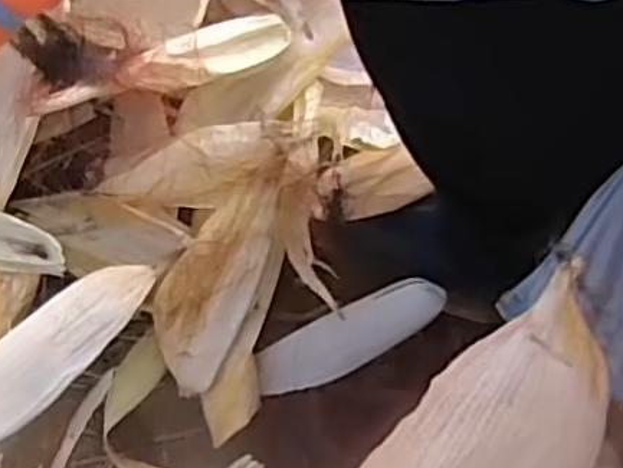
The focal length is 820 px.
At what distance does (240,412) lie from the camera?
0.679 m

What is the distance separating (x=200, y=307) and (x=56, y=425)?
173 millimetres

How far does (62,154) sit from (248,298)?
22.7 centimetres

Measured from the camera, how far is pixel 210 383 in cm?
67.4

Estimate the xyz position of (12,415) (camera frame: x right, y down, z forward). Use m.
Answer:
(-0.227, 0.138, 0.592)

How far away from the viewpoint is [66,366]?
24.32 inches

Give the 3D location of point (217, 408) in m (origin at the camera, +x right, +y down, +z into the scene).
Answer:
(-0.079, 0.146, 0.676)

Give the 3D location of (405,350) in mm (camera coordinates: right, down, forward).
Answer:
(77, 99, 706)

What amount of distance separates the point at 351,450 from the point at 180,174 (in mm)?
276

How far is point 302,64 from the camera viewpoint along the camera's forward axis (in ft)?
2.474

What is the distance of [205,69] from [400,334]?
0.903 feet

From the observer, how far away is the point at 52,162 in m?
0.732

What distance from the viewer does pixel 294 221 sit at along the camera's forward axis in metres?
0.651

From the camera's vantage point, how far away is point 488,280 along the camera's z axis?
2.316 feet

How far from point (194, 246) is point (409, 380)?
219mm

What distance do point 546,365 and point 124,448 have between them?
46.9 centimetres

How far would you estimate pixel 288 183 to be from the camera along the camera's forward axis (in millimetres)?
649

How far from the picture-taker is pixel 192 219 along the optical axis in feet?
2.382
